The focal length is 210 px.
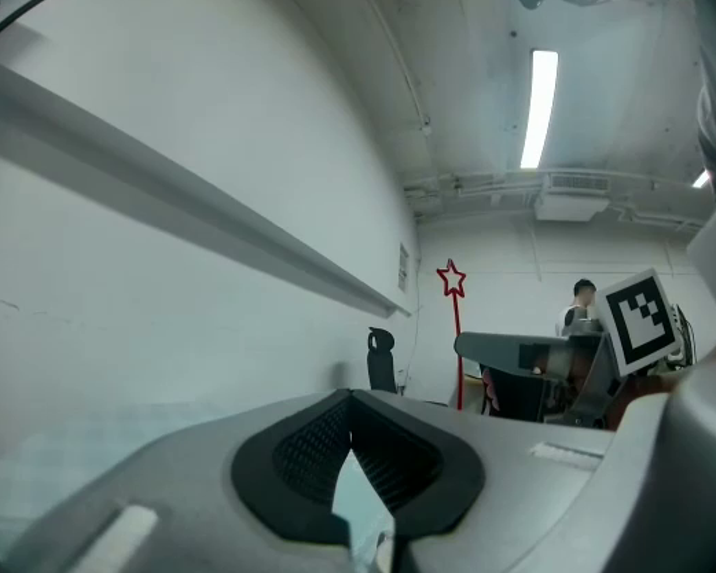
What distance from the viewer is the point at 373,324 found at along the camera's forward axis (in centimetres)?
204.4

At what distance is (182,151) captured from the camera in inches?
16.64

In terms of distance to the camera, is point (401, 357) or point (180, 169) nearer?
point (180, 169)

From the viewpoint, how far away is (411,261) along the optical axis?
9.233ft

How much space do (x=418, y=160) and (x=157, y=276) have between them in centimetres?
259.8

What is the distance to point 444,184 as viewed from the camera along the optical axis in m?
2.422

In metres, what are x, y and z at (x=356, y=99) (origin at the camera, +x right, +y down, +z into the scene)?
(0.004, -1.617, 1.441)

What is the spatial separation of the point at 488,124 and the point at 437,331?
2.567 meters

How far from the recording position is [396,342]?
2.485m

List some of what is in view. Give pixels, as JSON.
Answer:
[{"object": "person", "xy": [583, 302]}, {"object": "star stick", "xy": [452, 281]}]

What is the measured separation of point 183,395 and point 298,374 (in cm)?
64.3

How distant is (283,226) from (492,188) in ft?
9.060

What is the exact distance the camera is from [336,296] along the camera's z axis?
4.820 ft

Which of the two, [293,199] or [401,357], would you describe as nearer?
[293,199]

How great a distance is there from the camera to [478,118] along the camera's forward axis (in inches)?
63.45

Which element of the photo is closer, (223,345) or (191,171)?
(191,171)

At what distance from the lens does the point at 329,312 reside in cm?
139.2

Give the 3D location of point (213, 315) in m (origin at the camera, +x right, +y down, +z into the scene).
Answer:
(-0.550, 0.110, 0.688)
